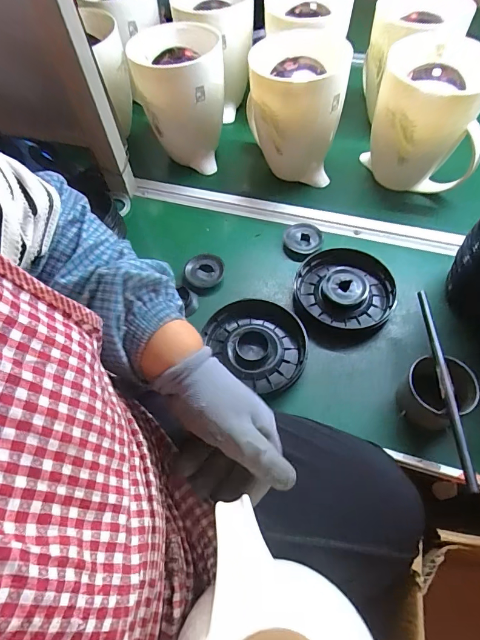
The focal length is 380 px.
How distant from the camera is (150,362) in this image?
0.313 meters

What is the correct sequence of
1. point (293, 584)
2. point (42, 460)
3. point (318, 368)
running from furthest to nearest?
point (318, 368) > point (293, 584) > point (42, 460)

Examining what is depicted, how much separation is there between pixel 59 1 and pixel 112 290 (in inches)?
15.30

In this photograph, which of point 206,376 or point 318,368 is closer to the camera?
point 206,376

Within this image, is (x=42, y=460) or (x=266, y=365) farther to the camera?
(x=266, y=365)

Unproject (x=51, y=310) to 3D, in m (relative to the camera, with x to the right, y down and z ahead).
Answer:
(-0.115, -0.006, 0.232)

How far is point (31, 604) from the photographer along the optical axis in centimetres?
16.3

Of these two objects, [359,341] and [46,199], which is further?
[359,341]

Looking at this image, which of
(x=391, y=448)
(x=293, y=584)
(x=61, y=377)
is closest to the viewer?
(x=61, y=377)

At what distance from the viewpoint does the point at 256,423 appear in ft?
0.977

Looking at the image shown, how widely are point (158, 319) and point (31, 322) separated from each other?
11.5cm

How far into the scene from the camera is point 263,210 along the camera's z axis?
2.086ft

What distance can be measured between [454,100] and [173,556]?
625 millimetres

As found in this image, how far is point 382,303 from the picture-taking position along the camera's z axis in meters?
0.541

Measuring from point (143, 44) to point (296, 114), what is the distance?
0.987 feet

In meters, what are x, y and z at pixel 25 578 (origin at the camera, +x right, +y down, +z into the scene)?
(-0.093, 0.112, 0.165)

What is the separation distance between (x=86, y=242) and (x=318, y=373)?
0.323 m

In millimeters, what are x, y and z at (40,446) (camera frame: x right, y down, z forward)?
(-102, 64, 194)

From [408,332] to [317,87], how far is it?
1.174 ft

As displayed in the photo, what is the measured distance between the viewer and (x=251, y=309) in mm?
531

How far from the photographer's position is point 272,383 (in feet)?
1.628

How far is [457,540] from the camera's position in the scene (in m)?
0.433

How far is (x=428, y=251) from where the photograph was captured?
581 mm
